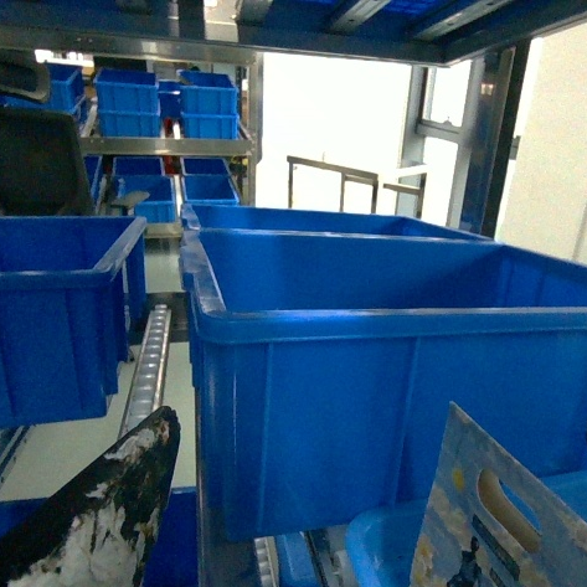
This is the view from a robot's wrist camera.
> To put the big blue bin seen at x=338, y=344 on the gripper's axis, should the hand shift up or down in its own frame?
Down
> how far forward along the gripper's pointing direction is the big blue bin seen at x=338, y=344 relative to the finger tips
Roughly 18.7 cm
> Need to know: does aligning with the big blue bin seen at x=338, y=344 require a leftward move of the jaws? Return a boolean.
True
